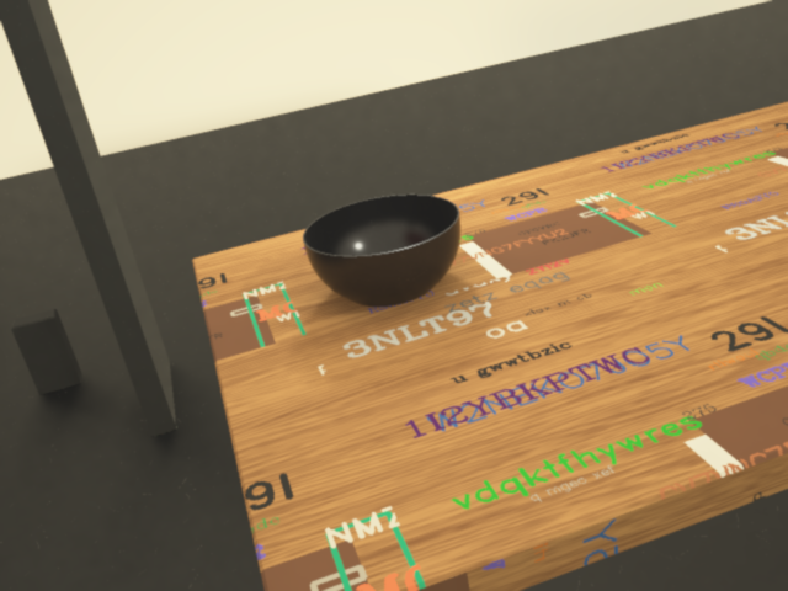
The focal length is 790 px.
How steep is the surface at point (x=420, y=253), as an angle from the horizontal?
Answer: 87 degrees.
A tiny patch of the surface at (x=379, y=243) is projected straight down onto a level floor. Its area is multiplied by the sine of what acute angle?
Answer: 33 degrees.
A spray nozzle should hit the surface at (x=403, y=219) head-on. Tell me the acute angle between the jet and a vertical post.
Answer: 76 degrees.
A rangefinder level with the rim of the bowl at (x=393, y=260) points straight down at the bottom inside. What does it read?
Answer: 2.1 inches.
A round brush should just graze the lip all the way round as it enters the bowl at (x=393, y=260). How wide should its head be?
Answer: 5.3 inches.
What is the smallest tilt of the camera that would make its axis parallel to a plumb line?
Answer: 64 degrees.
